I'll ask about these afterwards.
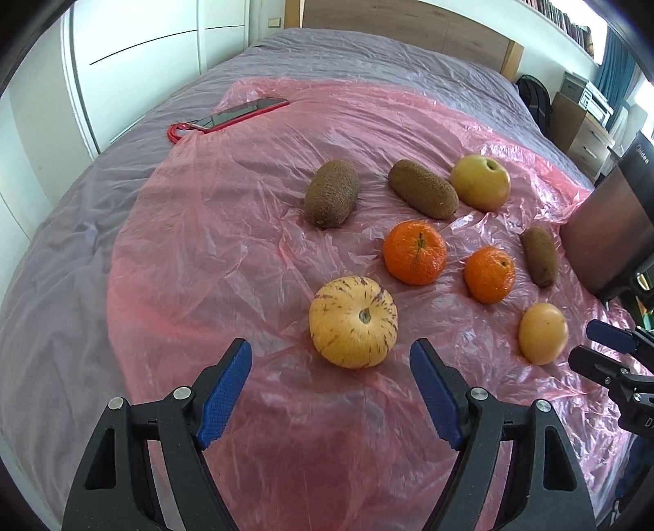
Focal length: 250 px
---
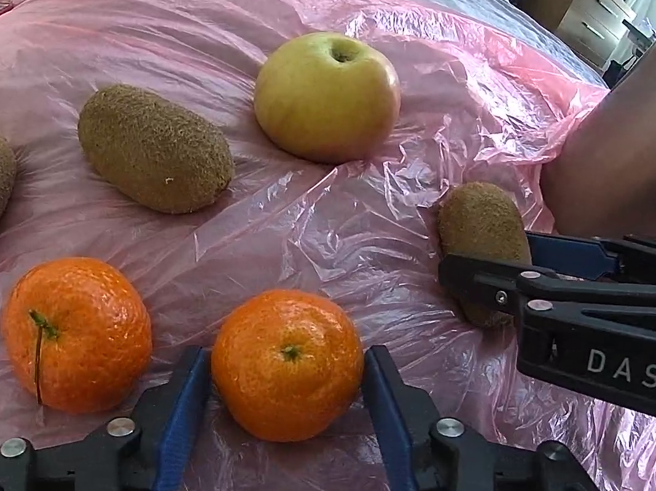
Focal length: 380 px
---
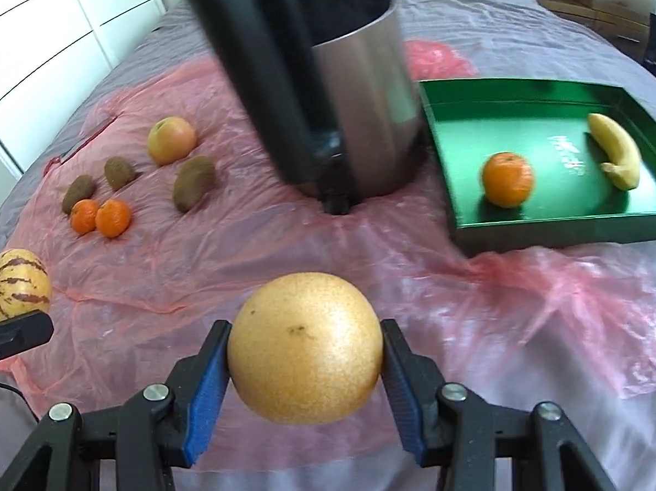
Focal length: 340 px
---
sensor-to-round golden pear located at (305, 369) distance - 8.6 centimetres
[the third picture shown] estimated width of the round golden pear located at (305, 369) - 4.7 centimetres
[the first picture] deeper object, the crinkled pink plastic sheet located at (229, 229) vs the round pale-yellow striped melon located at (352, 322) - the crinkled pink plastic sheet
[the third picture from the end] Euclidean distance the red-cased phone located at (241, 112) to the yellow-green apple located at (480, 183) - 35.5 centimetres
